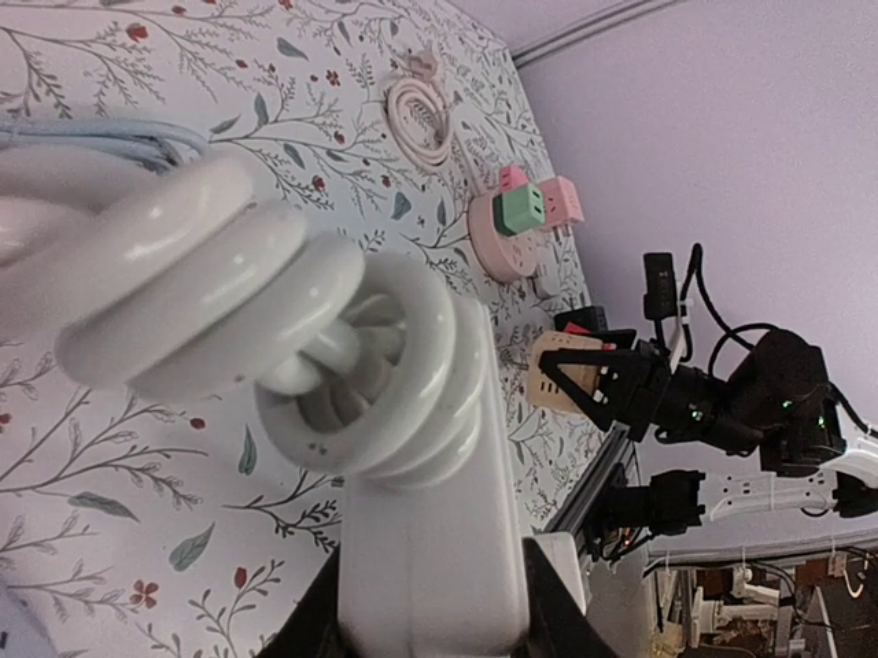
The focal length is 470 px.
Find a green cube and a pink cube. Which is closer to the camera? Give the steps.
Green cube: at (519, 211), depth ≈ 43.3 cm
Pink cube: at (559, 192), depth ≈ 57.3 cm
Comparison: 43.3 < 57.3
Closer to the camera: green cube
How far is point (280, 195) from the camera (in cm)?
28.4
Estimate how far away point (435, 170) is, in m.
0.441
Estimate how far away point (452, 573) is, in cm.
6.4
